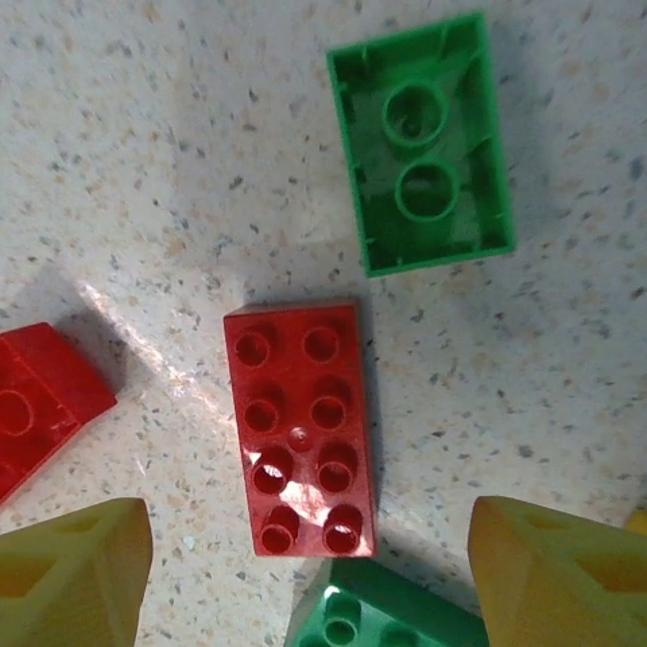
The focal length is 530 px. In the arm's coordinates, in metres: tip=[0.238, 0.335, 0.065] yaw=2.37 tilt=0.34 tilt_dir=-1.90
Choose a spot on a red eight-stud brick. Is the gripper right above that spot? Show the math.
Red eight-stud brick: pixel (299, 429)
Going straight down, the gripper lands at: (329, 454)
Error right in the image: about -0.008 m
Error up in the image: about 0.005 m
Image right, in the arm's axes = (cos(yaw), sin(yaw)) = (cos(2.37), sin(2.37)) = (-0.717, 0.697)
Image up, in the arm's axes = (-sin(yaw), cos(yaw)) = (-0.697, -0.717)
Move = error right * image right + error up * image up = -0.008 * (-0.717, 0.697) + 0.005 * (-0.697, -0.717) = (0.002, -0.009) m
Goal = tip + move = (0.238, 0.335) + (0.002, -0.009) = (0.240, 0.326) m
Length of the move = sqrt(0.002^2 + (-0.009)^2) = 0.009 m
Lined up (within 0.02 m)? 0.009 < 0.02, so yes
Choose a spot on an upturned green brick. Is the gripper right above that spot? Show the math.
Upturned green brick: pixel (421, 142)
Going straight down, the gripper lands at: (329, 454)
Error right in the image: about 0.019 m
Error up in the image: about 0.069 m
Image right, in the arm's axes = (cos(yaw), sin(yaw)) = (cos(2.37), sin(2.37)) = (-0.717, 0.697)
Image up, in the arm's axes = (-sin(yaw), cos(yaw)) = (-0.697, -0.717)
Move = error right * image right + error up * image up = 0.019 * (-0.717, 0.697) + 0.069 * (-0.697, -0.717) = (-0.062, -0.036) m
Goal = tip + move = (0.238, 0.335) + (-0.062, -0.036) = (0.176, 0.299) m
Length of the move = sqrt((-0.062)^2 + (-0.036)^2) = 0.072 m
Lined up (within 0.02 m)? 0.072 >= 0.02, so no
